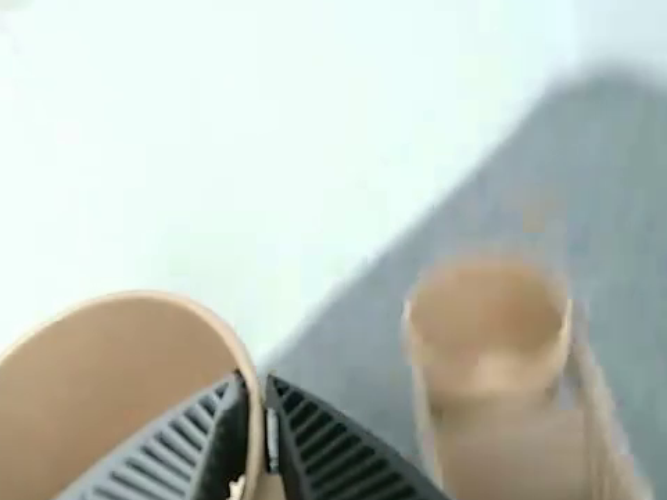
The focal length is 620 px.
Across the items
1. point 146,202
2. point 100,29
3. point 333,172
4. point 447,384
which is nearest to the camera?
point 447,384

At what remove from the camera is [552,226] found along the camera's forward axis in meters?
0.589

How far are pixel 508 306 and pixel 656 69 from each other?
18.05 inches

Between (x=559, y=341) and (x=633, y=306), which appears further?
(x=633, y=306)

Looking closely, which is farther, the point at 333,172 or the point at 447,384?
the point at 333,172

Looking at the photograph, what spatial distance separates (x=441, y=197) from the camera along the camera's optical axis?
663 mm

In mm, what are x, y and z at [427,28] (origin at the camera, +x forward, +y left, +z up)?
(574, -83, 197)

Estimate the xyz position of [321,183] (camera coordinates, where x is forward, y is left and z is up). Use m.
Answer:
(0.548, 0.011, 0.058)

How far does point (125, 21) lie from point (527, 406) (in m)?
0.327

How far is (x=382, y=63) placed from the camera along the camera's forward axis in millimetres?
552

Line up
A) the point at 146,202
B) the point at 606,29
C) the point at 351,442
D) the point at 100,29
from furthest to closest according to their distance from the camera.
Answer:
the point at 606,29, the point at 146,202, the point at 100,29, the point at 351,442

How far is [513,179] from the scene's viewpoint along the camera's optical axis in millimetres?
659

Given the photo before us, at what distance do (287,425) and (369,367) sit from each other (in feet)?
1.403

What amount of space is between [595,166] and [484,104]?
12.5 centimetres

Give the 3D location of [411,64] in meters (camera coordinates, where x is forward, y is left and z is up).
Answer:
(0.575, -0.069, 0.166)

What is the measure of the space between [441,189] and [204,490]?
589 mm

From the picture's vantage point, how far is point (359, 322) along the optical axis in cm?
57.5

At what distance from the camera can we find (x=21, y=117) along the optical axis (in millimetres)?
372

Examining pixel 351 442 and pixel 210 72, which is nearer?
pixel 351 442

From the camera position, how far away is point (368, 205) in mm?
596

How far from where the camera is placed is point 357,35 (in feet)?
1.721

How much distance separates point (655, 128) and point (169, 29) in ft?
1.584

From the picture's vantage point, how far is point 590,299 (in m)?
0.513
